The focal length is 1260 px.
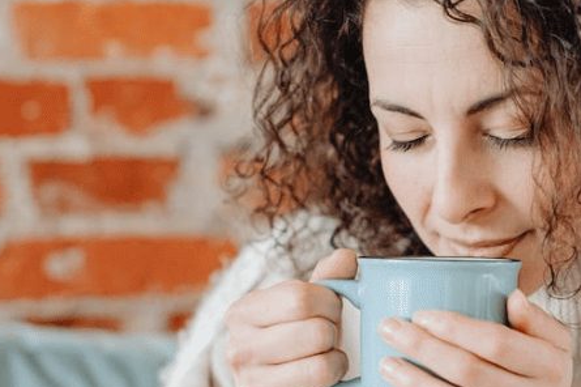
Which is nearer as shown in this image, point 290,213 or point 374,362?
point 374,362

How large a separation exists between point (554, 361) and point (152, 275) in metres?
0.95

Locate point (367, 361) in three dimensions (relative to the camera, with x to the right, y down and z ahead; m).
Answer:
(0.05, 0.10, 0.78)

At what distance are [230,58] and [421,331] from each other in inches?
37.6

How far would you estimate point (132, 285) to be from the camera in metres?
1.66

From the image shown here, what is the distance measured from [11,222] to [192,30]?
33 centimetres

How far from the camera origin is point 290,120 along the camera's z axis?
3.82ft

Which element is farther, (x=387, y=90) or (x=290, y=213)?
(x=290, y=213)

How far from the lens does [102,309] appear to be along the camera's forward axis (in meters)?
1.66

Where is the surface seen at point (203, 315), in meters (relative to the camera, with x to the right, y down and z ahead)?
(-0.08, 0.12, 1.21)

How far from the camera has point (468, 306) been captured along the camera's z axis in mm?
752

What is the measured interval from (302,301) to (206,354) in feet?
1.11

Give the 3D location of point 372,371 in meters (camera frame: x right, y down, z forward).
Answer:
(0.05, 0.11, 0.77)

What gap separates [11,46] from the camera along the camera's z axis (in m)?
1.61

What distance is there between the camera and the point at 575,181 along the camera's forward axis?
0.93m

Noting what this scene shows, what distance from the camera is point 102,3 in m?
1.62

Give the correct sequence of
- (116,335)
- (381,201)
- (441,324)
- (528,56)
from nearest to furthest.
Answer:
(441,324)
(528,56)
(381,201)
(116,335)

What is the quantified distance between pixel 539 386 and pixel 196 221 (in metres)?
0.94

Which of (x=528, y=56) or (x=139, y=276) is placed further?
(x=139, y=276)

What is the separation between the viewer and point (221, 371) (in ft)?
3.68

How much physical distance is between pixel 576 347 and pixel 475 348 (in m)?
0.33

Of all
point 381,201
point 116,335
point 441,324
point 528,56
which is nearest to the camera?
point 441,324

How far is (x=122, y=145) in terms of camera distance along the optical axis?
5.38 ft
